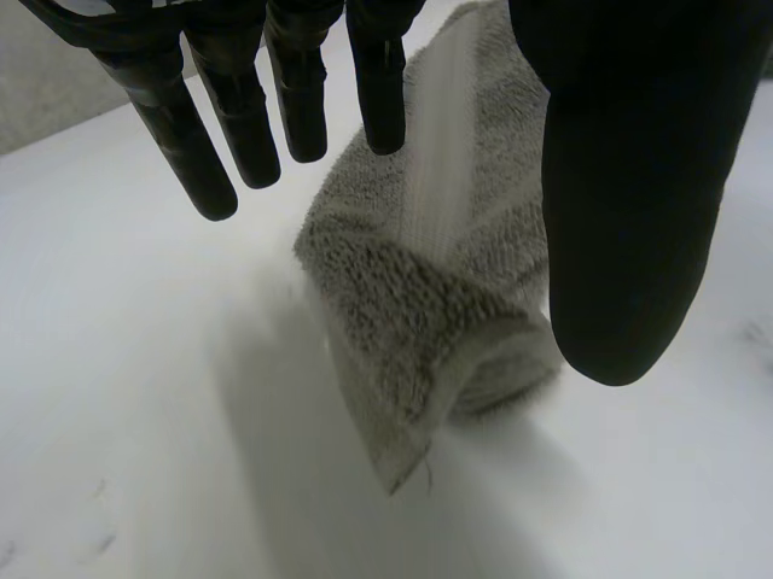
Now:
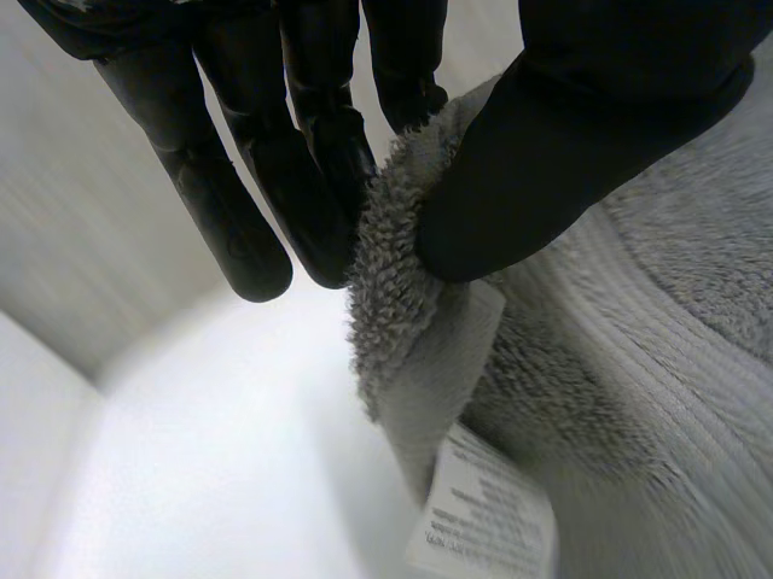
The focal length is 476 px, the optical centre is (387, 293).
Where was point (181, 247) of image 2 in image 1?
out of view
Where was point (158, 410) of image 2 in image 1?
out of view
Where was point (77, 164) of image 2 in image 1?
out of view
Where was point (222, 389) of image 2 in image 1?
out of view
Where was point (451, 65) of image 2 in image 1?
out of view
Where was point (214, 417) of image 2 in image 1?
out of view
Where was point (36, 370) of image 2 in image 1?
out of view
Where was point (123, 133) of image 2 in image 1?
out of view
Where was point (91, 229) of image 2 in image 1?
out of view
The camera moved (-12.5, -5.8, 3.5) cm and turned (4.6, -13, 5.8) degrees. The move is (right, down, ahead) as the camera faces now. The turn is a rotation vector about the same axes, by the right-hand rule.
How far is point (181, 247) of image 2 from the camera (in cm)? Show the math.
Same point in image 1: out of view, so can't triangulate
Depth by eye ≈ 58.8 cm
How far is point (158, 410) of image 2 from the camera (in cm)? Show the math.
Same point in image 1: out of view, so can't triangulate
Depth by eye ≈ 46.5 cm
